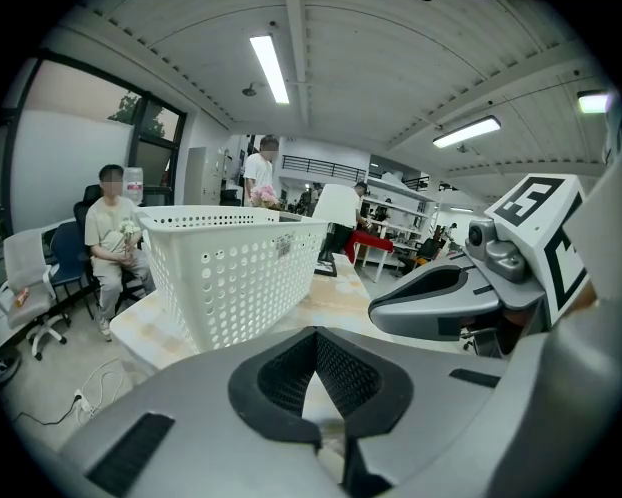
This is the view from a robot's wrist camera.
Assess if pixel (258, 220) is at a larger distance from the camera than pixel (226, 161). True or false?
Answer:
false
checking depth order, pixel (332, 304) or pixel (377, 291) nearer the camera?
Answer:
Pretty sure it's pixel (332, 304).
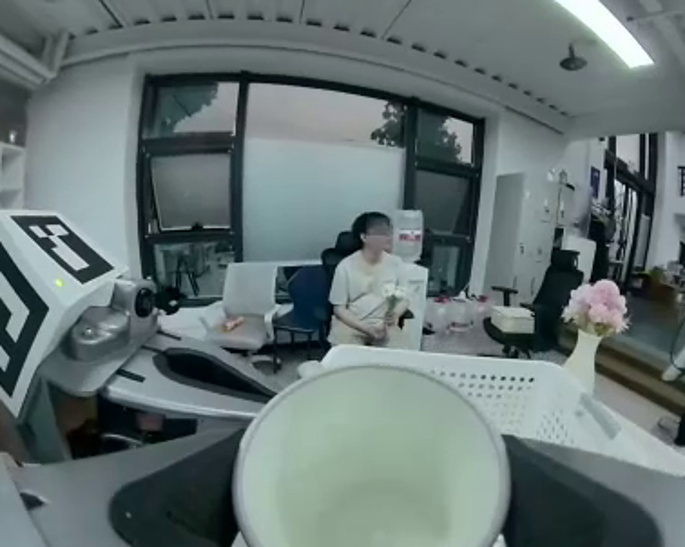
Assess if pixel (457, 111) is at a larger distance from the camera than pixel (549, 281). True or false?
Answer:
true
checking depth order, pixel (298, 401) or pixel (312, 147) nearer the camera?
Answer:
Pretty sure it's pixel (298, 401).
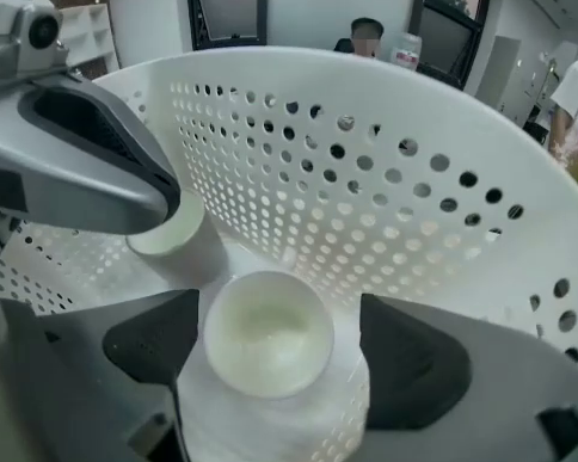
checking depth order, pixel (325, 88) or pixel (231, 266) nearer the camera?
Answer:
Pretty sure it's pixel (325, 88).
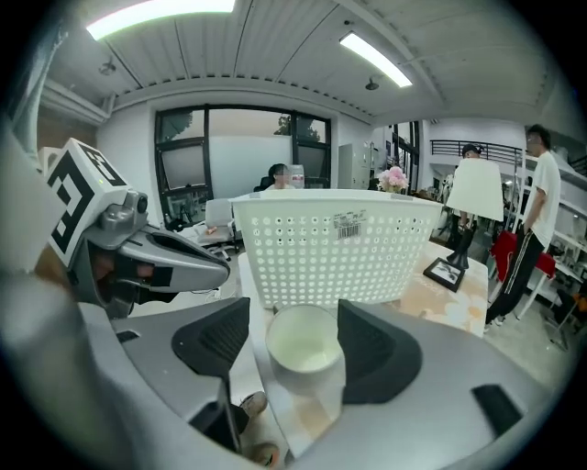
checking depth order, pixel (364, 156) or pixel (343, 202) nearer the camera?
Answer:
Pretty sure it's pixel (343, 202).
